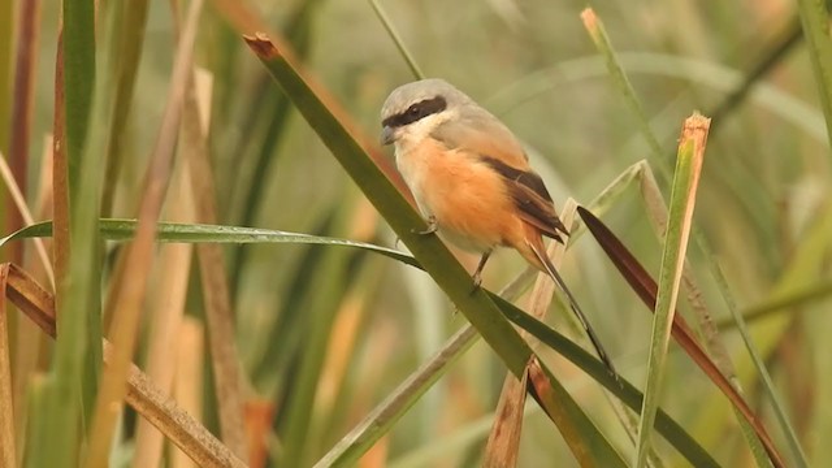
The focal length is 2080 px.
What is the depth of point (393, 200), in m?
0.907
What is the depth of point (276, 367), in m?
1.404
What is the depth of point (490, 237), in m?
1.188
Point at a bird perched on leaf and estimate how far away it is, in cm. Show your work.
Position in the image: (472, 180)
Endpoints: (397, 89), (612, 372)
Apparent size = √((612 - 397)² + (372 - 89)²) = 355 px
Physical size ≈ 20.5 cm
Depth = focal length × physical size / apparent size = 2080 × 20.5 / 355 = 120.1 cm
